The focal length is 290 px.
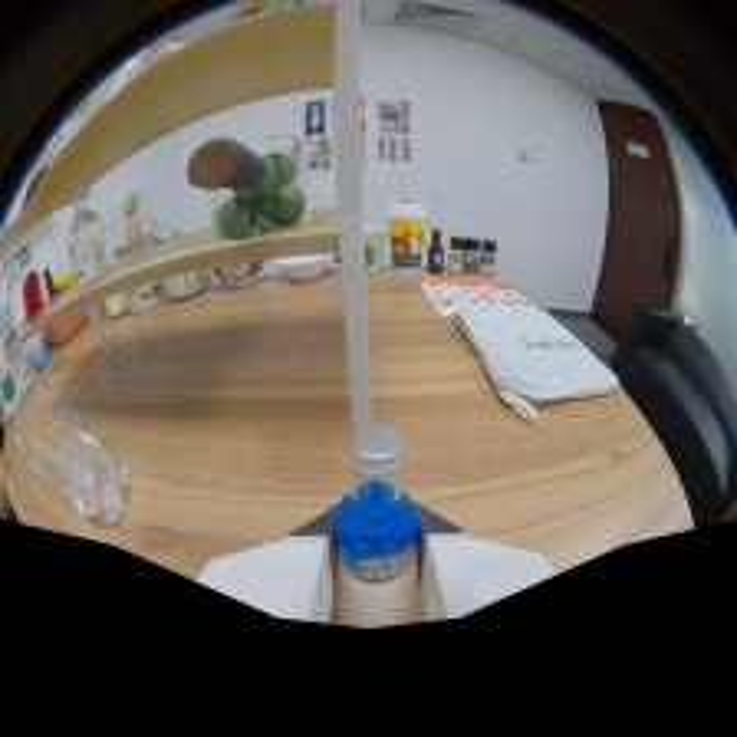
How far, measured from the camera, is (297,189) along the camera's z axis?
0.409ft

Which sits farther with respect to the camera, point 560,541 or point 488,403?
point 488,403

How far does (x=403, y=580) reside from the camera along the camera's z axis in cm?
13.6

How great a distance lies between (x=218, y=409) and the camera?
0.845 ft

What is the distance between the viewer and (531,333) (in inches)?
13.06

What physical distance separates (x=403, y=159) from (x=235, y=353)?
1.82 meters

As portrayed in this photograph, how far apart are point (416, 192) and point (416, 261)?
1453 mm

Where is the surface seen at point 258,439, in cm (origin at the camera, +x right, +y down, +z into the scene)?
(-9.4, 5.9, 22.8)

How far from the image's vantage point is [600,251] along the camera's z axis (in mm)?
1839

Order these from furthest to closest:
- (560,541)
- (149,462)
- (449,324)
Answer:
(449,324) → (149,462) → (560,541)

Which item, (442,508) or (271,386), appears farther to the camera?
(271,386)

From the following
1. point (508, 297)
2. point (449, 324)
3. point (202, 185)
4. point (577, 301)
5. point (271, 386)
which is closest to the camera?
point (202, 185)

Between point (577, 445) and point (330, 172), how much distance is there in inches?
76.40

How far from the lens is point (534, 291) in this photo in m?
2.09

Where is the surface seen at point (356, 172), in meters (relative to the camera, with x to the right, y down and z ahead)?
(-0.005, -0.088, 0.106)

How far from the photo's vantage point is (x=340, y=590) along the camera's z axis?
131mm

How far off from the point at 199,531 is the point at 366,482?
0.15 metres

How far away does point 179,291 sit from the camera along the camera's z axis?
51.4 centimetres

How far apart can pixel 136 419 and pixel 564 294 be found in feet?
9.42

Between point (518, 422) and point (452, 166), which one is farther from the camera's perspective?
point (452, 166)

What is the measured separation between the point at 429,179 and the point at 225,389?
75.43 inches

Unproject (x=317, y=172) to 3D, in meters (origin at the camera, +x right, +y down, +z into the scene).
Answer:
(-0.332, -1.286, 1.520)

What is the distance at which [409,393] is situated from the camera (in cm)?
27.6
